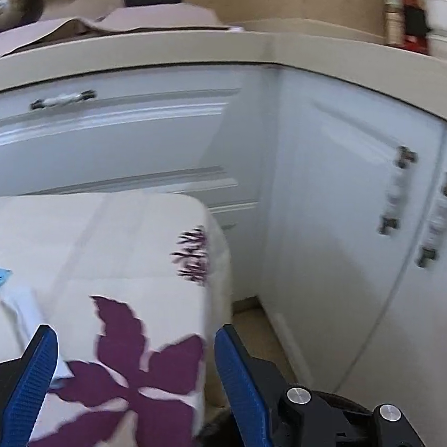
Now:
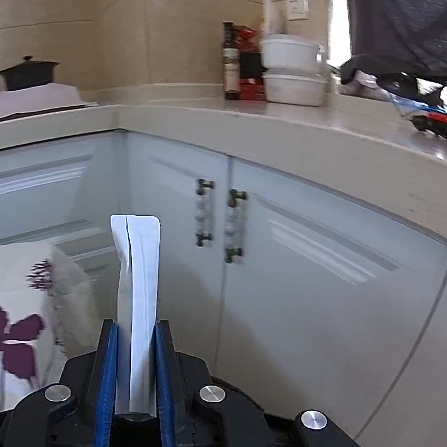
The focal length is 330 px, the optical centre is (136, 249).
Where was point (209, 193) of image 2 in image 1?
[409, 167]
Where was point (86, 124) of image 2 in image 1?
[231, 50]
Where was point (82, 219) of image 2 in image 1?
[217, 166]
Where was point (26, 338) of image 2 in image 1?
[182, 388]
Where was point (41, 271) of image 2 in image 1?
[195, 248]
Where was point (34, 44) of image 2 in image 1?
out of view
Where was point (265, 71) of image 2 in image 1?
[430, 31]
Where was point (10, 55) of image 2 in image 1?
out of view
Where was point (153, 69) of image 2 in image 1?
[307, 2]
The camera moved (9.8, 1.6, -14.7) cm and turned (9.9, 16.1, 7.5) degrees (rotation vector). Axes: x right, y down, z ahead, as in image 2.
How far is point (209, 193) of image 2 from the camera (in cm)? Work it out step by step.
In image 1: (409, 167)
Lens distortion: too large to triangulate
Estimated depth ≈ 52.1 cm
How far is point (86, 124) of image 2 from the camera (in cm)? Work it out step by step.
In image 1: (231, 50)
Lens distortion: too large to triangulate
Estimated depth ≈ 72.5 cm
